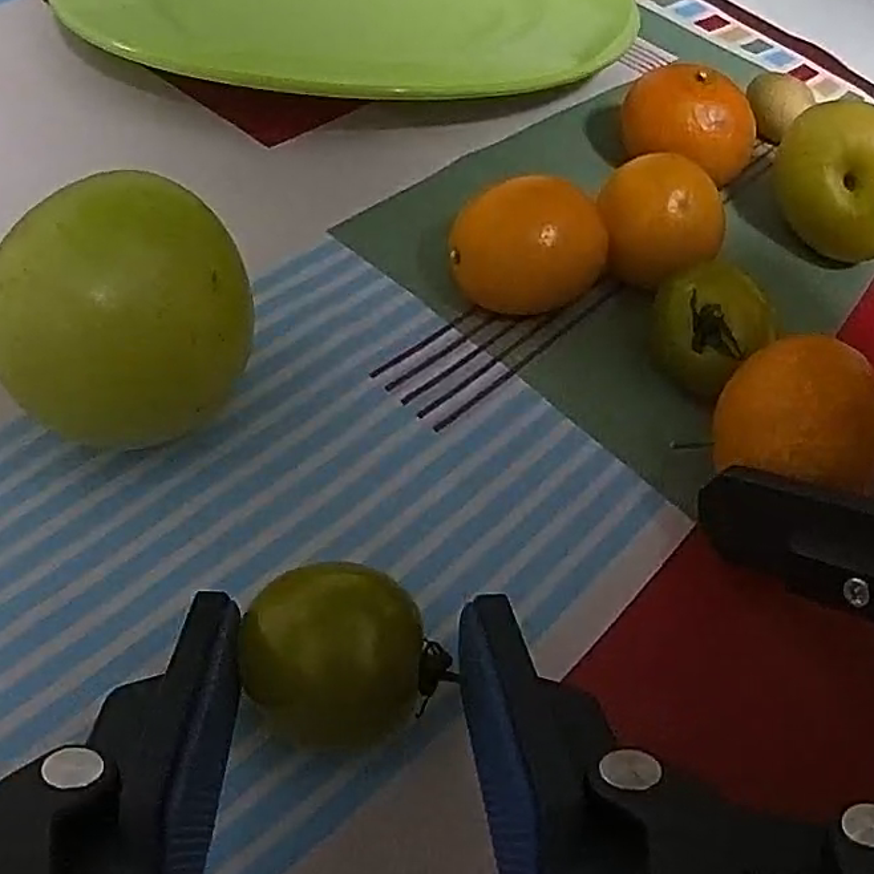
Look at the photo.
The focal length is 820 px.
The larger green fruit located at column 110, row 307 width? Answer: 47 mm.
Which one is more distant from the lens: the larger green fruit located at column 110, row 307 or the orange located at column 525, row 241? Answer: The orange.
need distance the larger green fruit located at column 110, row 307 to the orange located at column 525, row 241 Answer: 88 mm.
